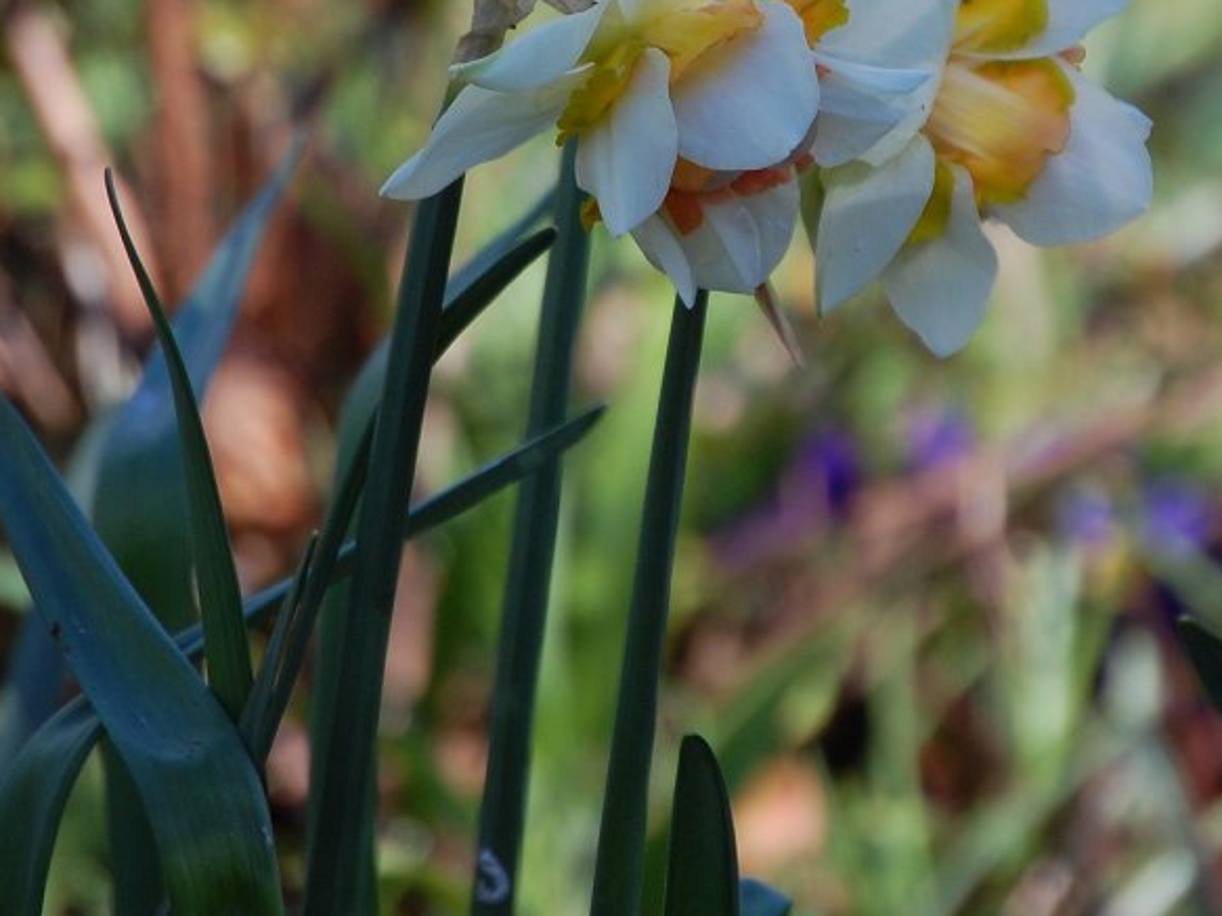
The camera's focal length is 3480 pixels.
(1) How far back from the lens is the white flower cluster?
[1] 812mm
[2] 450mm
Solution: [2] 450mm
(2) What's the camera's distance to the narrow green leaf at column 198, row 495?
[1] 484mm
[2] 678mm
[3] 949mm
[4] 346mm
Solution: [1] 484mm
